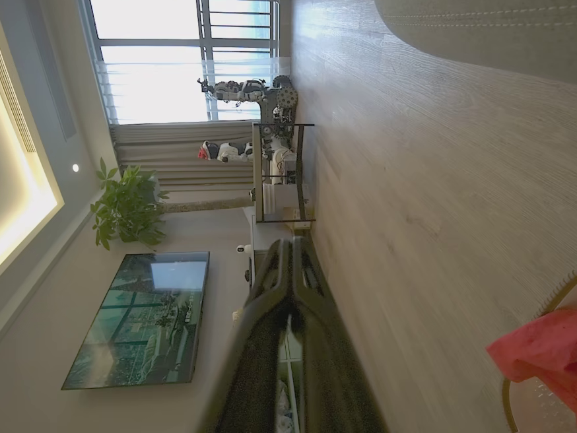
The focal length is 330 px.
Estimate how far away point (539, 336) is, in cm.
38.2
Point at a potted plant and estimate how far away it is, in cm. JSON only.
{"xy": [127, 204], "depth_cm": 355.0}
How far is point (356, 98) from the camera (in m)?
1.497
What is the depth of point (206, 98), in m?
3.879
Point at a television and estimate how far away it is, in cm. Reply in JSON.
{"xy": [144, 317], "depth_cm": 260.9}
